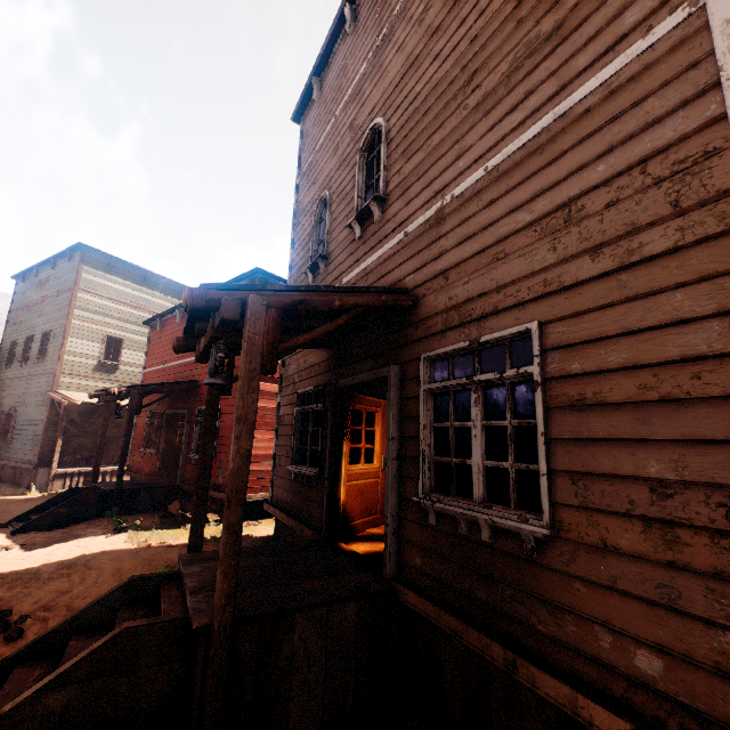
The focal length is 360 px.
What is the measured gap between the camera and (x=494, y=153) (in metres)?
3.45

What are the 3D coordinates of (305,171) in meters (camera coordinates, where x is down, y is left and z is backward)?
(-4.81, 1.49, -9.09)

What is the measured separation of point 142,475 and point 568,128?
15.2 meters

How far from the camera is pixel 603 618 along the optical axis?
214 cm

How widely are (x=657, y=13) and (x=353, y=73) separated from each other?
6.19m

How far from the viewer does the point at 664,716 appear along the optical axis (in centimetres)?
186

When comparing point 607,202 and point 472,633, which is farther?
point 472,633

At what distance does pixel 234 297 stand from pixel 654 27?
11.6 feet

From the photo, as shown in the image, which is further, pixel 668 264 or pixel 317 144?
pixel 317 144

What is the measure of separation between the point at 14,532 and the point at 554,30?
13111mm

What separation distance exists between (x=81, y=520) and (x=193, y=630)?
30.5 feet

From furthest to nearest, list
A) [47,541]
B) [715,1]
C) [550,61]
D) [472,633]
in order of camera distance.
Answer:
1. [47,541]
2. [550,61]
3. [472,633]
4. [715,1]

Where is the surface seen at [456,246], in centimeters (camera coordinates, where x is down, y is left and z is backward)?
(-121, -94, -375)

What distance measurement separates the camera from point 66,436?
53.4 ft

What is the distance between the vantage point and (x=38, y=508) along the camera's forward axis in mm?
9766

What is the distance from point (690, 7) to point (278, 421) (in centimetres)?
796

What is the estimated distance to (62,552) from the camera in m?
6.89

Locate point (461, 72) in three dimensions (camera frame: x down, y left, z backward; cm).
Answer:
(-326, -107, -407)

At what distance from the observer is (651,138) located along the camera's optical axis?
2268 mm

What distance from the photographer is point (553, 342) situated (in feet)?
8.70

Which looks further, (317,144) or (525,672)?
(317,144)

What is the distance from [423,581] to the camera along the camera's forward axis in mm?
3512

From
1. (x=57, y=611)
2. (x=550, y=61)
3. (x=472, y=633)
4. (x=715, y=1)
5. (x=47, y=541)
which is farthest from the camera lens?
(x=47, y=541)
